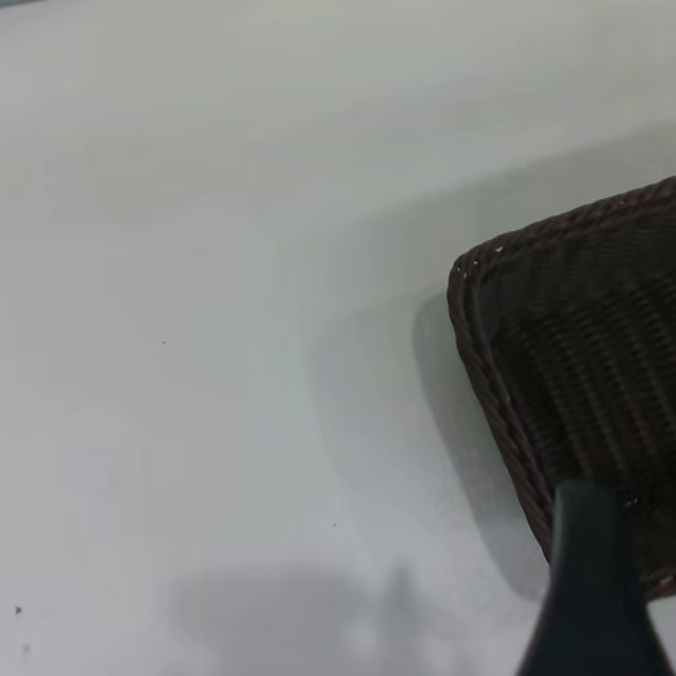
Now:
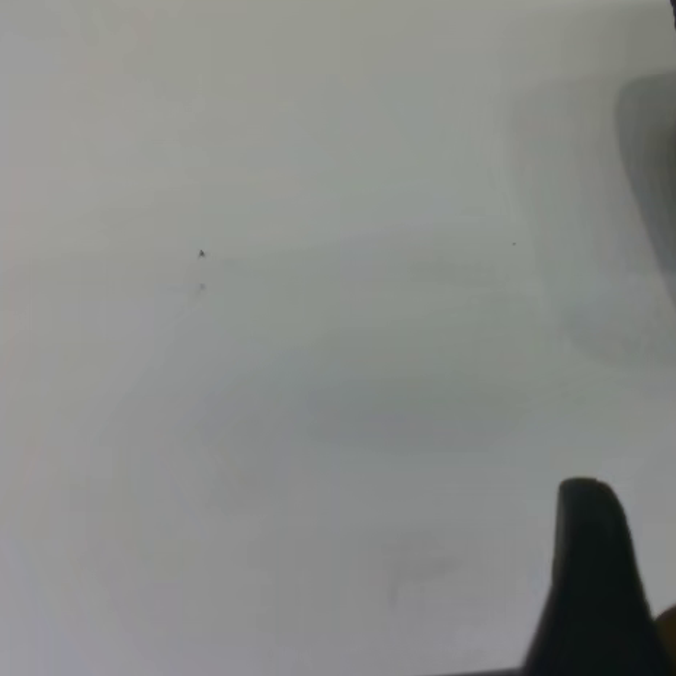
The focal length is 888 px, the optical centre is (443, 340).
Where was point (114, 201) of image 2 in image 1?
out of view
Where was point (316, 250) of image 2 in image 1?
[134, 573]
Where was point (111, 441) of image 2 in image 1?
out of view
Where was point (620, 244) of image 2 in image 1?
[435, 499]
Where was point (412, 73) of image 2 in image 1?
[200, 329]
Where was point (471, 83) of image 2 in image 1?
[265, 330]
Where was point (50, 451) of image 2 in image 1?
out of view
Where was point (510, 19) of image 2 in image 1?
[294, 240]
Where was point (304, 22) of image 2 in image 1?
[70, 283]
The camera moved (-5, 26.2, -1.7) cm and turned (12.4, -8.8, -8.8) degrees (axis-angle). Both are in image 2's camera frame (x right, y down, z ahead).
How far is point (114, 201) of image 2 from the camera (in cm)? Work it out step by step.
In image 1: out of view, so can't triangulate
Depth ≈ 50.6 cm
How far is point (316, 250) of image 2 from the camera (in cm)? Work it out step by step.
In image 1: (134, 573)
Lens distortion: small
Without the rotation = (134, 573) rotated by (-12.4, 8.8, 8.8) degrees = (215, 734)
Shift in y = 734 - 250 = 484 px
Pixels from centre = 734 - 340 = 394 px
Depth = (focal length * move down - pixels from centre * move ahead) / shift = (888 * 26.2 - 394 * (-1.7)) / 484 = (23265.6 - (-669.8)) / 484 = 23935.4 / 484 = 49.5 cm
